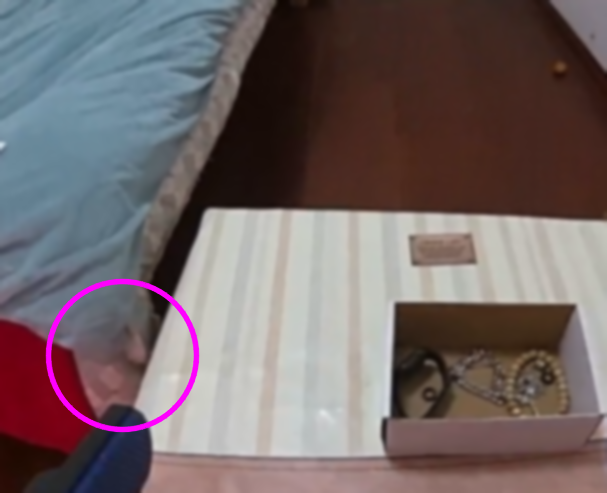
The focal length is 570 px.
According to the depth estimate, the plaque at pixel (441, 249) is 64.1cm from the camera.
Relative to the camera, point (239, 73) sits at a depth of 107.7cm.
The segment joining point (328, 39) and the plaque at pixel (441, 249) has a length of 167.3cm.
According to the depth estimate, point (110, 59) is 79.3cm from the camera.
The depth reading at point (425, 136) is 157.9cm.
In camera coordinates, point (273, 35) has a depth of 217.3cm.
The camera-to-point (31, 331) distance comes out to 55.9cm.
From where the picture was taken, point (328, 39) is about 210.3cm away.
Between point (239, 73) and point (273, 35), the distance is 120.7cm.
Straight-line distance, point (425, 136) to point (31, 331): 127.3cm.
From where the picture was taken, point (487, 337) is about 52.0cm away.
